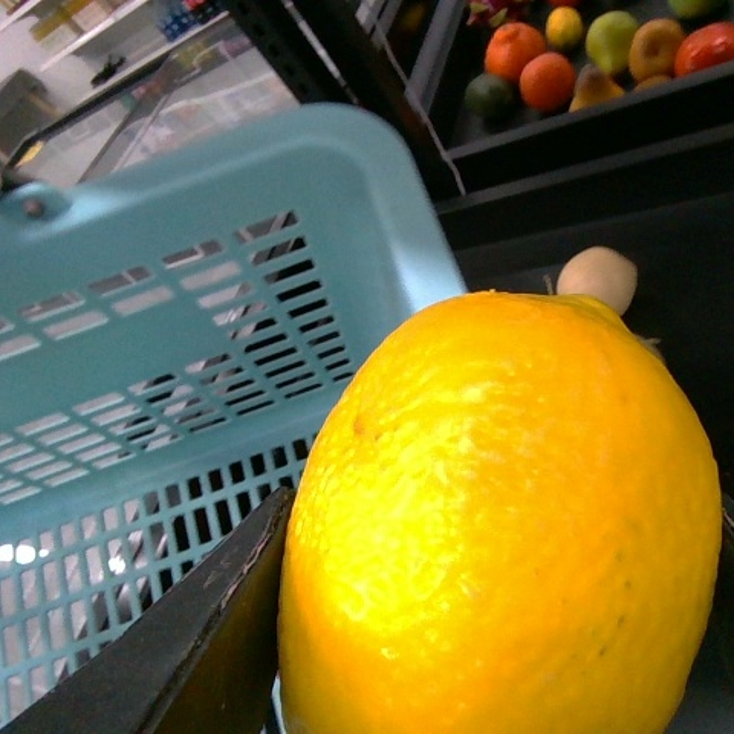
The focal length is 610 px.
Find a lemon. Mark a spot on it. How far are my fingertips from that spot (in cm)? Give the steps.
Where the fingertips would meet: pixel (488, 511), depth ≈ 10.0 cm
Lemon: pixel (502, 522), depth ≈ 6.6 cm
Forward = object depth - fingertip depth = 6.6 - 10.0 = -3.4 cm
Right of the fingertips ≈ -0.1 cm
Down from the fingertips ≈ -0.7 cm
Straight-line distance = √(forward² + right² + down²) = √((-3.4)² + (-0.1)² + (-0.7)²) = 3.5 cm
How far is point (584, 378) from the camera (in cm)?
7.2
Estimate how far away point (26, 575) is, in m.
0.35
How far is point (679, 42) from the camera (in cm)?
81.6
